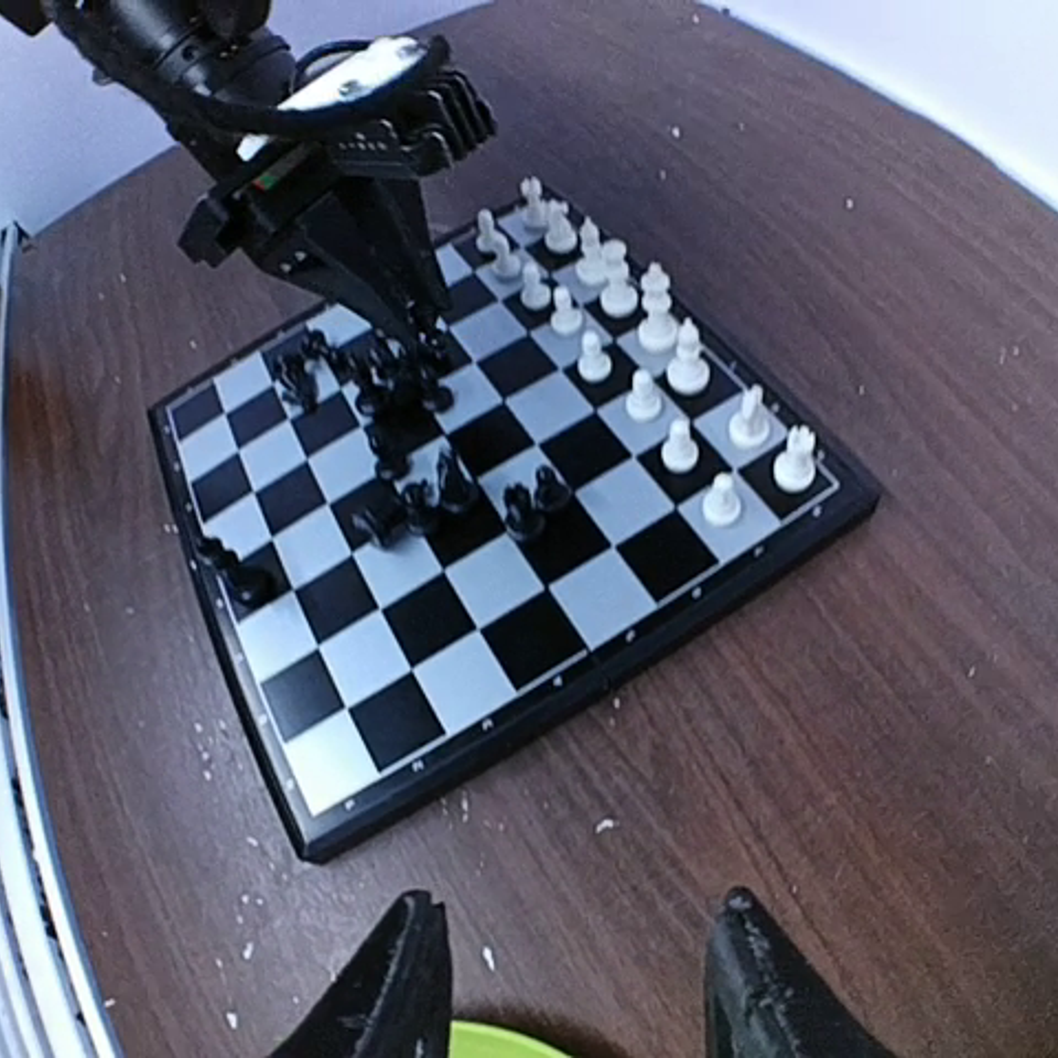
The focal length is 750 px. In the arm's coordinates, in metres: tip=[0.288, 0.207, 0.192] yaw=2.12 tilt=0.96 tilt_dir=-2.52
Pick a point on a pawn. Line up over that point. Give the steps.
Pawn: at (719, 501)
Where the gripper would land: (629, 928)
Offset right in the picture ~ 0.045 m
Offset up in the picture ~ 0.162 m
Picture right, in the arm's axes = (cos(yaw), sin(yaw)) = (cos(2.12), sin(2.12)) = (-0.522, 0.853)
Picture up, in the arm's axes = (-sin(yaw), cos(yaw)) = (-0.853, -0.522)
Move = offset right * picture right + offset up * picture up = 0.045 * (-0.522, 0.853) + 0.162 * (-0.853, -0.522) = (-0.162, -0.046) m
Target = tip + move = (0.288, 0.207) + (-0.162, -0.046) = (0.126, 0.161) m
Distance to move = sqrt((-0.162)**2 + (-0.046)**2) = 0.168 m
Already lined up (within 0.02 m)? 0.168 >= 0.02, so no
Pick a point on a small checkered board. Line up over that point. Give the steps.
Small checkered board: at (397, 666)
Where the gripper would land: (629, 928)
Offset right in the picture ~ -0.087 m
Offset up in the picture ~ 0.103 m
Picture right, in the arm's axes = (cos(yaw), sin(yaw)) = (cos(2.12), sin(2.12)) = (-0.522, 0.853)
Picture up, in the arm's axes = (-sin(yaw), cos(yaw)) = (-0.853, -0.522)
Move = offset right * picture right + offset up * picture up = -0.087 * (-0.522, 0.853) + 0.103 * (-0.853, -0.522) = (-0.042, -0.128) m
Target = tip + move = (0.288, 0.207) + (-0.042, -0.128) = (0.246, 0.079) m
Distance to move = sqrt((-0.042)**2 + (-0.128)**2) = 0.135 m
Already lined up (within 0.02 m)? 0.135 >= 0.02, so no
